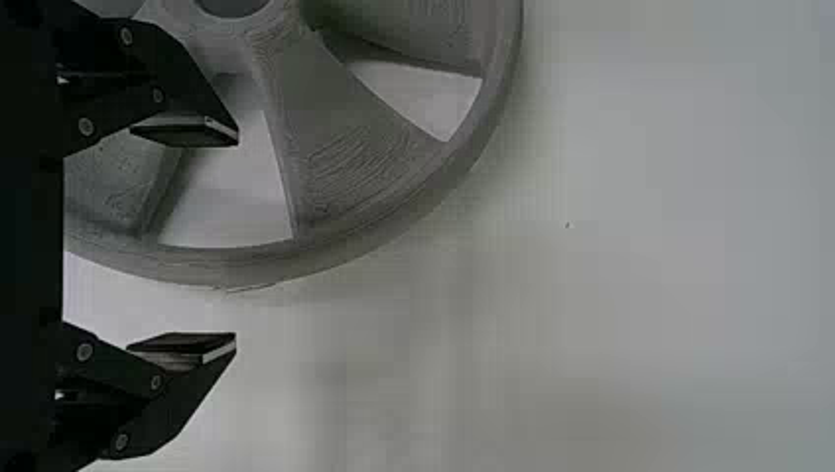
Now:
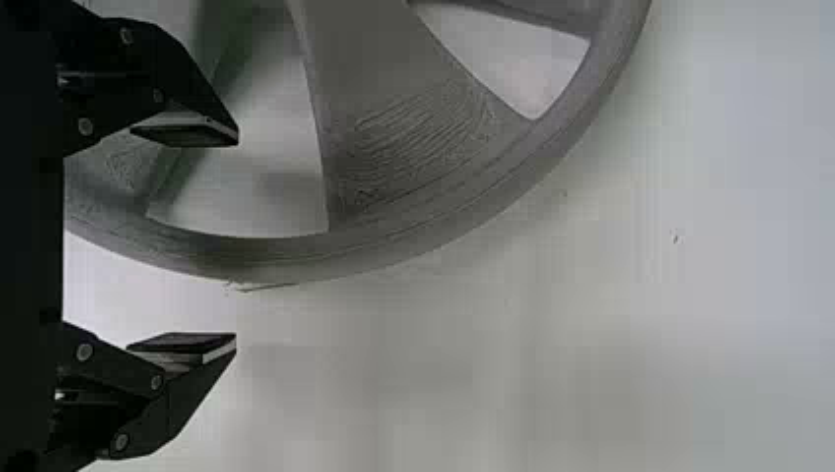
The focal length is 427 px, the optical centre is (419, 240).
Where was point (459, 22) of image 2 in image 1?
[383, 74]
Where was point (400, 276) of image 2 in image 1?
[354, 273]
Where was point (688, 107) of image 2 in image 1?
[563, 123]
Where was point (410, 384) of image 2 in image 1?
[370, 360]
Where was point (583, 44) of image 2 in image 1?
[478, 81]
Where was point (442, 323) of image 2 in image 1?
[391, 307]
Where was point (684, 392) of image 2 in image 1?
[587, 341]
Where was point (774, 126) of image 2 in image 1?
[628, 132]
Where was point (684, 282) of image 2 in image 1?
[576, 255]
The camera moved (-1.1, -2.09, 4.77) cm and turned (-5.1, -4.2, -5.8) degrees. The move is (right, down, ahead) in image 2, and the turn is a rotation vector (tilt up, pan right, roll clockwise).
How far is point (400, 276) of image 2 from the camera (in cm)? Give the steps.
In image 1: (354, 273)
Lens distortion: small
Without the rotation = (354, 273) rotated by (5.1, 4.2, 5.8) degrees = (385, 230)
Shift in y = 230 − 276 = -46 px
Pixels from centre = 230 − 240 = -10 px
Depth = (focal length × move down − pixels from centre × move ahead) / shift = (427 × (-2.09) − (-10) × 4.77) / (-46) = (-892.43 − (-47.7)) / (-46) = -844.73 / (-46) = 18.4 cm
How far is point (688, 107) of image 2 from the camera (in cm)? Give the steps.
In image 1: (563, 123)
Lens distortion: small
Without the rotation = (563, 123) rotated by (5.1, 4.2, 5.8) degrees = (617, 95)
Shift in x = 617 − 688 = -71 px
Pixels from centre = 617 − 419 = 198 px
Depth = (focal length × move right − pixels from centre × move ahead) / shift = (427 × (-1.1) − 198 × 4.77) / (-71) = (-469.7 − 944.46) / (-71) = -1414.16 / (-71) = 19.9 cm
